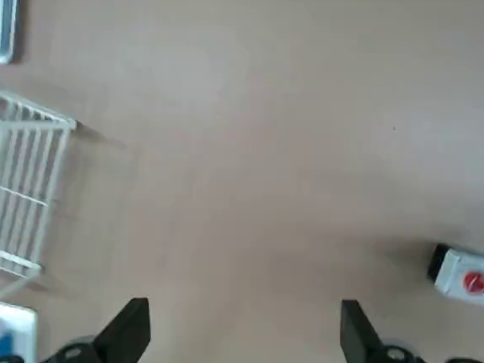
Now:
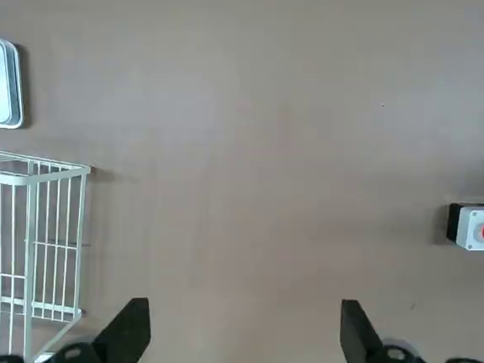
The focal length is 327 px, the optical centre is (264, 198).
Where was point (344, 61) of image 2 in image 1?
[365, 71]
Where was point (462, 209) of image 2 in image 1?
[448, 252]
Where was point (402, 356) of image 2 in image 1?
on the gripper
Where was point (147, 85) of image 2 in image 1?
[152, 49]
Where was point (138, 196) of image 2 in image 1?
[120, 164]
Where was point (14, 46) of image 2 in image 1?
out of view
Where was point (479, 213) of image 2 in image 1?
[465, 260]
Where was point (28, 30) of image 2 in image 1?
out of view
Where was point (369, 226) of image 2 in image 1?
[351, 247]
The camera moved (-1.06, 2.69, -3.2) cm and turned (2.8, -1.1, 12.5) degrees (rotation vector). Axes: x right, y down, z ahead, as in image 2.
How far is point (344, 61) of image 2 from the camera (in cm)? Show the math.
In image 1: (365, 71)
Lens distortion: small
Without the rotation = (365, 71) rotated by (-2.8, 1.1, -12.5) degrees = (342, 69)
Disparity in y = 69 - 61 = 8 px, too small to triangulate
Depth ≈ 56.5 cm
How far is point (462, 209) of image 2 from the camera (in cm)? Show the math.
In image 1: (448, 252)
Lens distortion: small
Without the rotation = (448, 252) rotated by (-2.8, 1.1, -12.5) degrees = (467, 226)
Disparity in y = 226 - 209 = 17 px
Pixels from centre = 226 - 198 = 28 px
Depth = (focal length × move down - pixels from centre × move ahead) / disparity = (327 × 2.69 - 28 × (-3.2)) / 17 = (879.63 - (-89.6)) / 17 = 969.23 / 17 = 57.0 cm
